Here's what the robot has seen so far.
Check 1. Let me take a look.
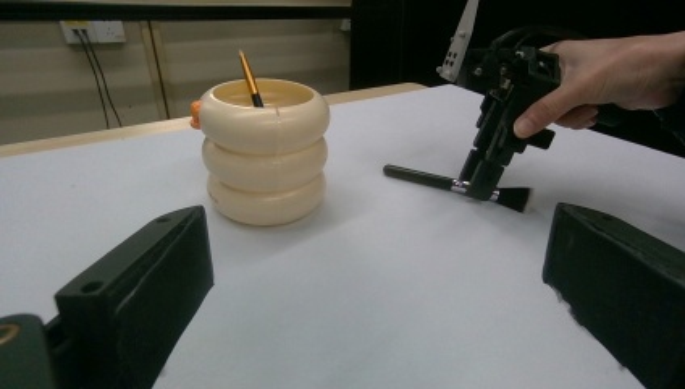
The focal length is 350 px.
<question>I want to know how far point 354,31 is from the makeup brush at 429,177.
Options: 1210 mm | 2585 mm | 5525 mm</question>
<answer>1210 mm</answer>
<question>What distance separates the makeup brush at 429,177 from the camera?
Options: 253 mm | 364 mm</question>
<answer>364 mm</answer>
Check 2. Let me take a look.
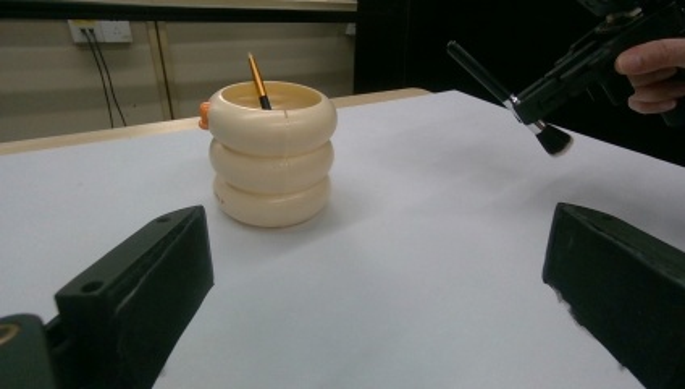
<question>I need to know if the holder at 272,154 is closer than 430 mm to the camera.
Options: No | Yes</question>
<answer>Yes</answer>
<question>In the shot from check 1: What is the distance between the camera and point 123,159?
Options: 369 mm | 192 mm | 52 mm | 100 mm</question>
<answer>369 mm</answer>
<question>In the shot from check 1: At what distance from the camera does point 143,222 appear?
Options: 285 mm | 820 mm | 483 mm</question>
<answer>285 mm</answer>
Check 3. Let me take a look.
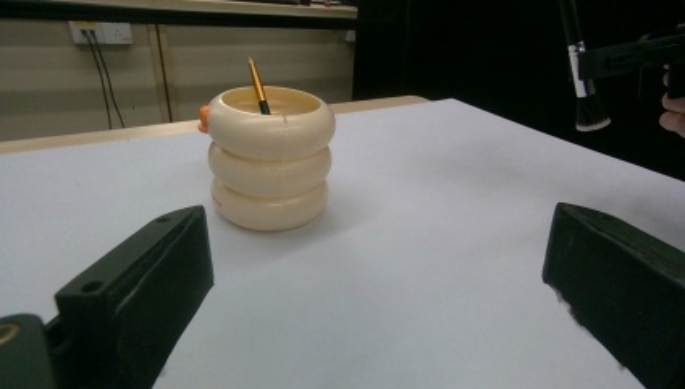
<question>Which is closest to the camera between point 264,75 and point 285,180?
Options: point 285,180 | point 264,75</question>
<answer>point 285,180</answer>
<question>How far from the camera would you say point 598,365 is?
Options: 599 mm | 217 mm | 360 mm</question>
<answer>217 mm</answer>
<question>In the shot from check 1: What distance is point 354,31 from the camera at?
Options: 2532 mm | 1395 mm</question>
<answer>1395 mm</answer>
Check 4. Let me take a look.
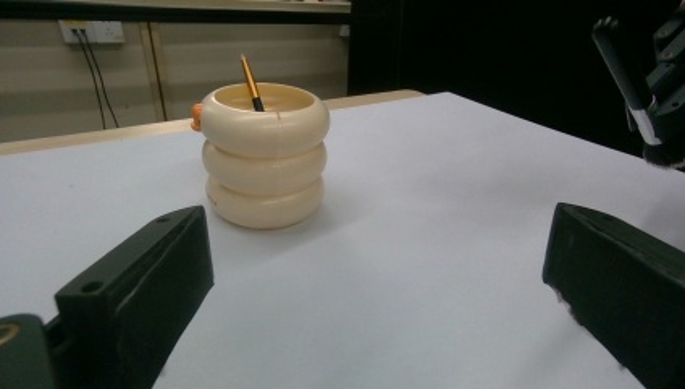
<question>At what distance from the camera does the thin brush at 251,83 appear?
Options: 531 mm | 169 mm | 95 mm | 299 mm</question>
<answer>299 mm</answer>
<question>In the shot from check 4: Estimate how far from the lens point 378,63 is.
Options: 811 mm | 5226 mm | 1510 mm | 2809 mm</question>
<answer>1510 mm</answer>
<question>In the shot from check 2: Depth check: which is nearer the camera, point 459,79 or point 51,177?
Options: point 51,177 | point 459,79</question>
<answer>point 51,177</answer>
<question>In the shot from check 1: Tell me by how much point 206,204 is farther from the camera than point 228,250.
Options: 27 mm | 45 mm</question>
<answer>45 mm</answer>
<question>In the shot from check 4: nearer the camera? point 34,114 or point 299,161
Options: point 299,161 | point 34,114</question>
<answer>point 299,161</answer>
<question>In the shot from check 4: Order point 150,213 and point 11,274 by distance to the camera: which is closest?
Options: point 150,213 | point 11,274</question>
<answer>point 11,274</answer>
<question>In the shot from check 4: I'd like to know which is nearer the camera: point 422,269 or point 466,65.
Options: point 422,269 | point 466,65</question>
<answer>point 422,269</answer>
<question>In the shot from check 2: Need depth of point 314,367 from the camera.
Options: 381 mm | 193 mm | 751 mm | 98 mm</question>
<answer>193 mm</answer>
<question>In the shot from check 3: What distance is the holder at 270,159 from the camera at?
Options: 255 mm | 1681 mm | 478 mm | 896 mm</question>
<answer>255 mm</answer>
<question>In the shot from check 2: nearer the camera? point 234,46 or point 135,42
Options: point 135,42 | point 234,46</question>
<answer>point 135,42</answer>
